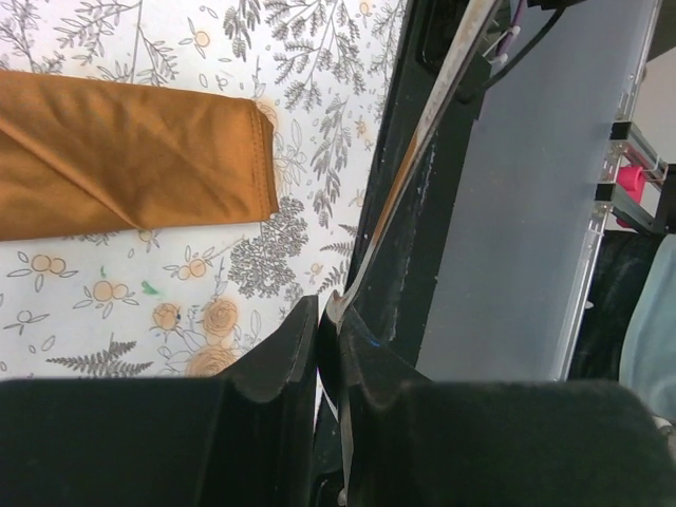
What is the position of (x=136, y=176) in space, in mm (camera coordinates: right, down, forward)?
(-111, -46, 238)

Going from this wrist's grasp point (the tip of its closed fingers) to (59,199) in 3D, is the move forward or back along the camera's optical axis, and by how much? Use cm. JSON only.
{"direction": "forward", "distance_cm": 7.1}

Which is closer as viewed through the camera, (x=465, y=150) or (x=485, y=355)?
(x=465, y=150)

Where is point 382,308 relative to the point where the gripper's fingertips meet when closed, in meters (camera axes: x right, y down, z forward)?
(0.054, 0.033, 0.265)

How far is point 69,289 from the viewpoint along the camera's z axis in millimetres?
244

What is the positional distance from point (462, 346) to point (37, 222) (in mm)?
459

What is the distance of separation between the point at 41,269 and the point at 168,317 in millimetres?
81

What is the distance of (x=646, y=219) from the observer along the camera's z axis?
2.685 ft

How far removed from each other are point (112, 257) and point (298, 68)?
0.624 ft

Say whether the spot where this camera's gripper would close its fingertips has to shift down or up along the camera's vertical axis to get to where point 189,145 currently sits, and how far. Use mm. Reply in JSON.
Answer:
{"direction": "up", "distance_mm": 87}

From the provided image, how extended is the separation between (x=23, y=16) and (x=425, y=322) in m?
0.413

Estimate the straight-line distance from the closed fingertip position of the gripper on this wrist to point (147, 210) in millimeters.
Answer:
151

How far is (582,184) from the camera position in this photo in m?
0.664

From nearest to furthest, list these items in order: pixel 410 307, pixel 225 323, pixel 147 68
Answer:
pixel 147 68, pixel 225 323, pixel 410 307

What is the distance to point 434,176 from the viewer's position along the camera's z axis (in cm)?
42.9

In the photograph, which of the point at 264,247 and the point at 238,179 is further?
the point at 264,247

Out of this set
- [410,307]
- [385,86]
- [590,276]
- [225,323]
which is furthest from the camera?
[590,276]

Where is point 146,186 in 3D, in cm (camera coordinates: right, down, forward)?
(-10.8, -4.2, 24.2)

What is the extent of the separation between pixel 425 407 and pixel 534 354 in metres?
0.713

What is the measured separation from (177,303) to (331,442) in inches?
8.48

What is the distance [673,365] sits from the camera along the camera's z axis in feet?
2.765

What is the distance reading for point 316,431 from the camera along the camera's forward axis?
0.387m

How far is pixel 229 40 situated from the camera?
0.911 feet

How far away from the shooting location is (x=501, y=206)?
52.0cm

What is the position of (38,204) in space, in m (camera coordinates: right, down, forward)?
(-0.153, -0.028, 0.215)

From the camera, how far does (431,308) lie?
0.464m

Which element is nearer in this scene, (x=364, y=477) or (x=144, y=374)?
(x=364, y=477)
